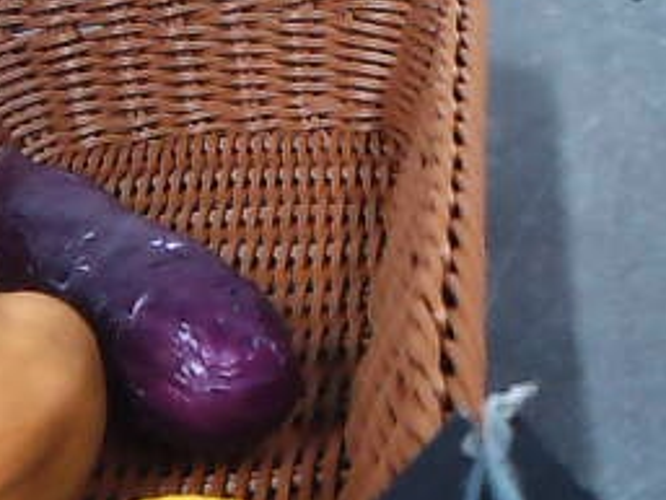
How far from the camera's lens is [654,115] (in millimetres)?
392

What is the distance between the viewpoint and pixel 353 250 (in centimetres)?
34.9

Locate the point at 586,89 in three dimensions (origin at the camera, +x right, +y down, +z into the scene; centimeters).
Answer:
(9.1, -5.8, 41.2)

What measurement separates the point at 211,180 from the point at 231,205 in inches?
0.69

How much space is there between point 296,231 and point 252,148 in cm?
5.0

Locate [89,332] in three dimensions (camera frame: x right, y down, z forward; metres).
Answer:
(-0.051, 0.018, 0.262)

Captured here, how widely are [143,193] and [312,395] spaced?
4.45 inches

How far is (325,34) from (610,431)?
0.169 metres

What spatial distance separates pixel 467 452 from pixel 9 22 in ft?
1.029

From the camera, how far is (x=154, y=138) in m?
0.409

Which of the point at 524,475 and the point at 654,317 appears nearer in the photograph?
the point at 524,475

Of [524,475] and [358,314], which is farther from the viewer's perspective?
[358,314]

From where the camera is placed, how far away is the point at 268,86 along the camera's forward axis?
0.396 m

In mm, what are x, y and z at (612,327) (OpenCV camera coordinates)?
(76, 21, 311)

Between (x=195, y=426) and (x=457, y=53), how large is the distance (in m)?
0.127

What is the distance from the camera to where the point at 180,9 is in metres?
0.384

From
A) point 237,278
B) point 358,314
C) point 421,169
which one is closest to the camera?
point 237,278

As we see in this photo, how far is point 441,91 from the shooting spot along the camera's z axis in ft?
0.999

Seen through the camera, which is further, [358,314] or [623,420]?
[358,314]

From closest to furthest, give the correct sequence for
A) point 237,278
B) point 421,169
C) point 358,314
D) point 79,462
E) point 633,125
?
point 79,462 → point 237,278 → point 421,169 → point 358,314 → point 633,125

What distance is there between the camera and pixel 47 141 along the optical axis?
16.04 inches

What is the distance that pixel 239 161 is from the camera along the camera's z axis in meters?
0.392

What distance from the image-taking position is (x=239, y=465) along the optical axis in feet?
0.942
